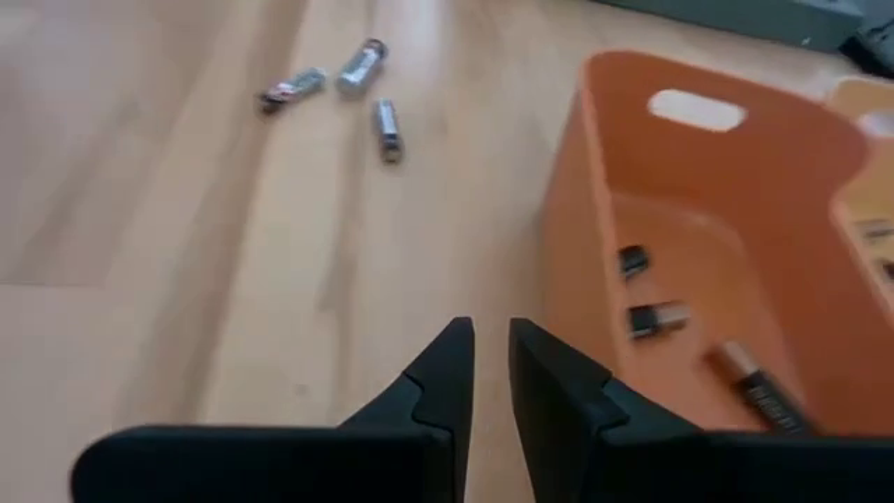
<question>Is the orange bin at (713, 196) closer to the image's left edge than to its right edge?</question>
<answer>no</answer>
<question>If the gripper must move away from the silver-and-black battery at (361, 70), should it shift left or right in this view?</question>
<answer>right</answer>
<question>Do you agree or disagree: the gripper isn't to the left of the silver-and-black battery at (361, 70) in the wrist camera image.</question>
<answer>agree</answer>
